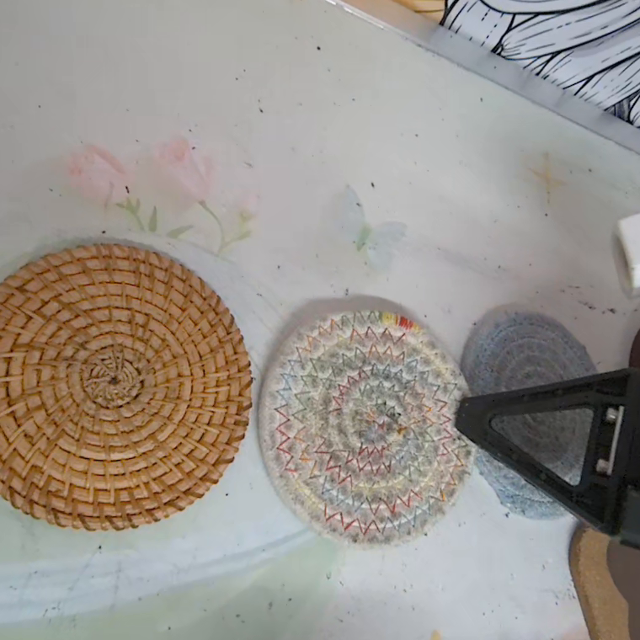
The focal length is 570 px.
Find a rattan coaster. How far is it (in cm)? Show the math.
Location: (104, 386)
Endpoints: (104, 245), (104, 527)
Size in pixels = 527 - 245 = 282 px
Real size ≈ 10.5 cm
Distance = focal length · real size / size in pixels = 570 · 10.5 / 282 = 21.2 cm
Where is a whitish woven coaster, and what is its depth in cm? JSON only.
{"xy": [362, 426], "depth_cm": 26.4}
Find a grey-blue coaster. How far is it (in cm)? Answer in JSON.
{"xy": [522, 350], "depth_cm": 32.2}
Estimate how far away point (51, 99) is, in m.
0.243
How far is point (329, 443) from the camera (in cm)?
25.4
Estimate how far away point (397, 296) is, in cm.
29.7
